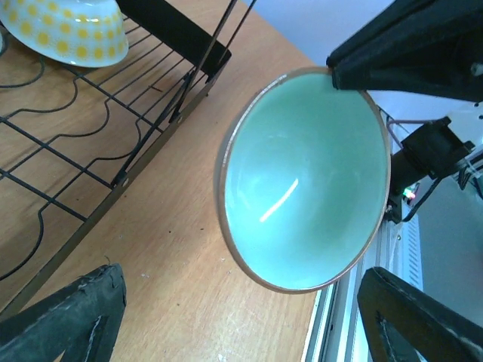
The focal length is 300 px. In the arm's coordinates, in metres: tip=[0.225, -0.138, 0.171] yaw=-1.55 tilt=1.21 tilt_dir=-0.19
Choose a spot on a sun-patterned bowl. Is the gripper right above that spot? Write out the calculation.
Sun-patterned bowl: at (79, 33)
Spot straight below the gripper: (126, 359)
Offset right in the image ≈ -0.125 m
Offset up in the image ≈ 0.250 m
Image right, in the arm's axes = (cos(yaw), sin(yaw)) = (cos(-1.55), sin(-1.55)) = (0.021, -1.000)
Image up, in the arm's axes = (-sin(yaw), cos(yaw)) = (1.000, 0.021)
Move = offset right × image right + offset up × image up = -0.125 × (0.021, -1.000) + 0.250 × (1.000, 0.021) = (0.247, 0.130) m
Target = tip + move = (0.225, -0.138) + (0.247, 0.130) = (0.472, -0.008) m
Distance to move = √(0.247² + 0.130²) = 0.279 m
Lined up (within 0.02 m)? 0.279 ≥ 0.02, so no
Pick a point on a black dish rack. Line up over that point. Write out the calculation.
Black dish rack: at (185, 54)
Spot straight below the gripper: (126, 359)
Offset right in the image ≈ -0.022 m (measured in the arm's xy plane; from this camera angle, the point appears right of the landing spot)
Offset up in the image ≈ 0.357 m
Image right, in the arm's axes = (cos(yaw), sin(yaw)) = (cos(-1.55), sin(-1.55)) = (0.021, -1.000)
Image up, in the arm's axes = (-sin(yaw), cos(yaw)) = (1.000, 0.021)
Move = offset right × image right + offset up × image up = -0.022 × (0.021, -1.000) + 0.357 × (1.000, 0.021) = (0.357, 0.029) m
Target = tip + move = (0.225, -0.138) + (0.357, 0.029) = (0.582, -0.109) m
Distance to move = √(0.357² + 0.029²) = 0.358 m
Lined up before moving (within 0.02 m)? 0.358 ≥ 0.02, so no
